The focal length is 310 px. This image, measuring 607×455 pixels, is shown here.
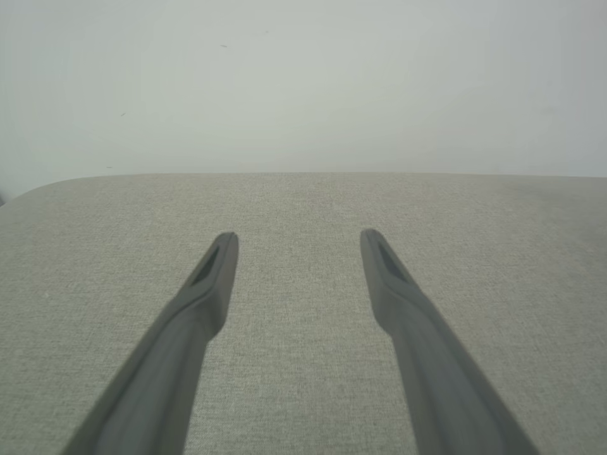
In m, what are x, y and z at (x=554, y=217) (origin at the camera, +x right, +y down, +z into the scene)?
(0.304, -0.012, 0.356)

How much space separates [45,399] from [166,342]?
0.201 meters

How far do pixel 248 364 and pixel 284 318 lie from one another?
0.043m

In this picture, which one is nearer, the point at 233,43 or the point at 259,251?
the point at 259,251

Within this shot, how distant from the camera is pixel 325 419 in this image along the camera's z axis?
18.7 centimetres

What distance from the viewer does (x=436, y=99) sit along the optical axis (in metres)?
0.585

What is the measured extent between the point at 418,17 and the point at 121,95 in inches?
21.97

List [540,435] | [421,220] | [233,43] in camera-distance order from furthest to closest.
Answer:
[233,43], [421,220], [540,435]

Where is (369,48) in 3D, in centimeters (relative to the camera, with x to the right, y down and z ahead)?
(11.7, -32.0, 53.3)

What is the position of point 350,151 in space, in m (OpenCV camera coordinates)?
(0.099, -0.159, 0.641)

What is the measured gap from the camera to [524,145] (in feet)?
2.100

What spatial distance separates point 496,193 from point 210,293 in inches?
17.34

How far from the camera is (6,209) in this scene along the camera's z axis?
40.3 cm

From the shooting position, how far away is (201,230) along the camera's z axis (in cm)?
33.4

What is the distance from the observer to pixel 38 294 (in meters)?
0.264

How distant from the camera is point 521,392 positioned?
0.642ft

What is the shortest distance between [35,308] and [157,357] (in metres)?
0.266

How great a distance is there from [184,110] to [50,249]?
37.2 cm

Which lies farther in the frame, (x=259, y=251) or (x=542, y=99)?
(x=542, y=99)

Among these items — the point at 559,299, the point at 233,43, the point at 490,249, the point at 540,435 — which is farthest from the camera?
the point at 233,43

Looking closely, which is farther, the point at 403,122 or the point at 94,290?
the point at 403,122

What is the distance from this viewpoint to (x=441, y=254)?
0.297 metres

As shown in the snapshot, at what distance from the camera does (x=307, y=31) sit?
51.8cm
